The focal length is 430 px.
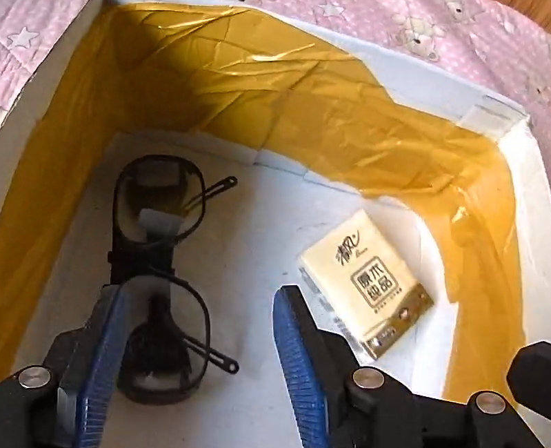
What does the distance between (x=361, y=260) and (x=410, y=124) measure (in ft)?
0.255

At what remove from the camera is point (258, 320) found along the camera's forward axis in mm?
229

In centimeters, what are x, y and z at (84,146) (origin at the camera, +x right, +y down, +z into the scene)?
(-9.8, -3.9, 20.1)

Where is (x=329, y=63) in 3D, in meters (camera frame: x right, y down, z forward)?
(0.027, -0.072, 0.184)

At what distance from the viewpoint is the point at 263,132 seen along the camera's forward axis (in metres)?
0.236

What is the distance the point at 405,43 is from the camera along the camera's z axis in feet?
1.218

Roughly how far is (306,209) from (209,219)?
6.1cm

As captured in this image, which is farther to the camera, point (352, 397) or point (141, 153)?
point (141, 153)

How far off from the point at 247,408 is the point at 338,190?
144mm

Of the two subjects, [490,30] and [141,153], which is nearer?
[141,153]

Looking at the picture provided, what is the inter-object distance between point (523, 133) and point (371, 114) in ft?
0.270

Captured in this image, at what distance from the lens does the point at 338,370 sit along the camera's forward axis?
0.086 m

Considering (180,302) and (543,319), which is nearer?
(543,319)

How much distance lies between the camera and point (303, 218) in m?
0.260

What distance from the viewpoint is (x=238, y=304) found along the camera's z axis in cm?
22.9

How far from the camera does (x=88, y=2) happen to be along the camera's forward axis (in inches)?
5.86

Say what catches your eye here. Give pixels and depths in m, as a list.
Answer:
- foam box [530, 226]: 0.174 m

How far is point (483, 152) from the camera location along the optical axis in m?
0.211
